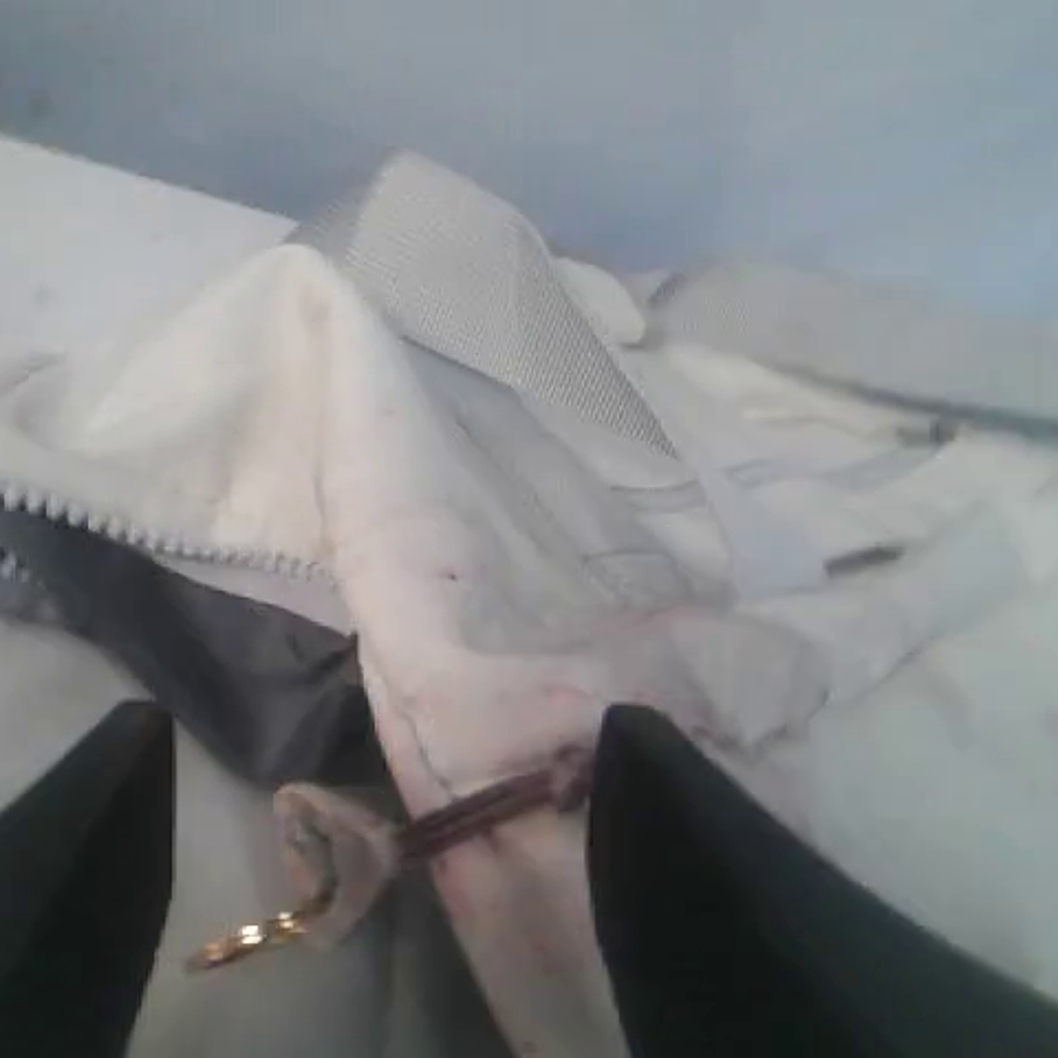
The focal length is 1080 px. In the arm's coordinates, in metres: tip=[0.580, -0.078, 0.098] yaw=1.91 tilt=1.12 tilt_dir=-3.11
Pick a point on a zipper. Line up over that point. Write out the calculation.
Zipper: at (40, 532)
Going straight down, the gripper lands at: (81, 968)
Gap right in the picture ≈ -0.032 m
Gap up in the picture ≈ 0.054 m
Picture right, in the arm's axes = (cos(yaw), sin(yaw)) = (cos(1.91), sin(1.91)) = (-0.333, 0.943)
Picture up, in the arm's axes = (-sin(yaw), cos(yaw)) = (-0.943, -0.333)
Move = gap right · picture right + gap up · picture up = -0.032 · (-0.333, 0.943) + 0.054 · (-0.943, -0.333) = (-0.040, -0.048) m
Target = tip + move = (0.580, -0.078) + (-0.040, -0.048) = (0.540, -0.126) m
Distance to move = √((-0.040)² + (-0.048)²) = 0.062 m
Lined up before moving (within 0.02 m)? 0.062 ≥ 0.02, so no
